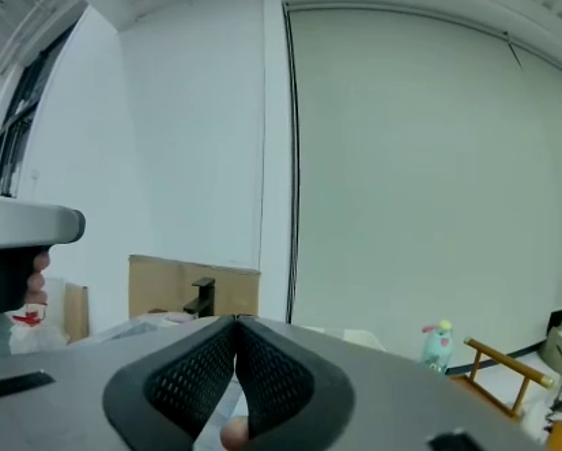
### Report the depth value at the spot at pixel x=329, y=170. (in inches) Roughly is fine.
It's about 36 in away.

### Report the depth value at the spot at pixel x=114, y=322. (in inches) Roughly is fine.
It's about 30 in away.

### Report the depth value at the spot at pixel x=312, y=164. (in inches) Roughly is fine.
It's about 37 in away.

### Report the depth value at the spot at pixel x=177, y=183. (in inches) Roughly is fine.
It's about 31 in away.

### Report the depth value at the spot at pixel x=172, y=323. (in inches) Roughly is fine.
It's about 23 in away.

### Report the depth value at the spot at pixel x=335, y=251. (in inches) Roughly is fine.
It's about 36 in away.

